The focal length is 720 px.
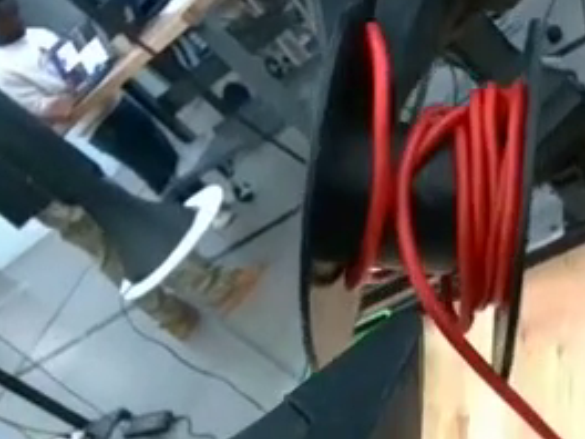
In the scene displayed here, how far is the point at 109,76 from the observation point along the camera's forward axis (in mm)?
3180

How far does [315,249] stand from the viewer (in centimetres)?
10.8

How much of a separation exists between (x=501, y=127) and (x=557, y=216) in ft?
1.929

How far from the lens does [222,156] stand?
11.749 ft

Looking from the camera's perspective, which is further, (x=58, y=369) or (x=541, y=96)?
(x=58, y=369)

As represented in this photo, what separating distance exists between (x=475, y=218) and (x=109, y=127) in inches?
148.41

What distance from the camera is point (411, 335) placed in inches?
3.51

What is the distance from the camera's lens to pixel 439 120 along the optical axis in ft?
0.386

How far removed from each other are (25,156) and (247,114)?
173.9cm

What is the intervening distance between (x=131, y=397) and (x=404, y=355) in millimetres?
3432

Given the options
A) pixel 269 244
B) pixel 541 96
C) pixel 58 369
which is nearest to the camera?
pixel 541 96

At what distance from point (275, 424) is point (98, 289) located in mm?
4791

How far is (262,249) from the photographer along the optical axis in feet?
11.175

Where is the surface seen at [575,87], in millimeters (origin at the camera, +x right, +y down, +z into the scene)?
(237, -112, 573)

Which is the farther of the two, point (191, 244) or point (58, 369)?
point (58, 369)

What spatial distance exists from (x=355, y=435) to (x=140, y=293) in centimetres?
201.4

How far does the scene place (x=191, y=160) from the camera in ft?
12.348

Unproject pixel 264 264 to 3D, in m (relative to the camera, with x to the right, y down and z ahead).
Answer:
(-0.105, 0.198, 3.256)

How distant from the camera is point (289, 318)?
272.8 centimetres

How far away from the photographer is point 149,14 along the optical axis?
3.413m

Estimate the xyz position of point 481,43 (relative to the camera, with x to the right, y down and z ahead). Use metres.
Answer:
(0.152, -0.143, 0.562)

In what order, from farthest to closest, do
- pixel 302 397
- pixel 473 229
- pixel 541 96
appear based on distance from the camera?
pixel 541 96 → pixel 473 229 → pixel 302 397

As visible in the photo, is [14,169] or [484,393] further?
[14,169]
